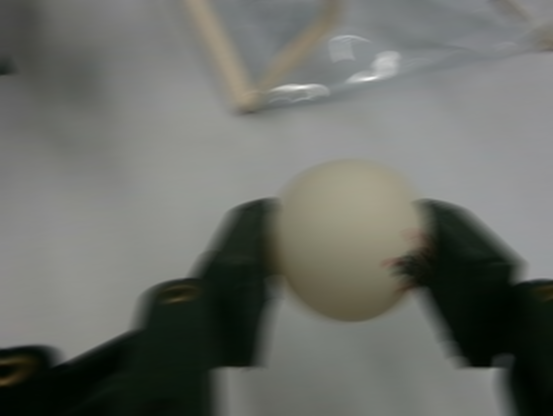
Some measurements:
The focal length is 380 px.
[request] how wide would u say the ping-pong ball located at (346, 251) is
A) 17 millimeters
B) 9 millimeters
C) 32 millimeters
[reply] C)
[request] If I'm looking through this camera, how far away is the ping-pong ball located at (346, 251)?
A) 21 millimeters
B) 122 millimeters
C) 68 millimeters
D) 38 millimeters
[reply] C)
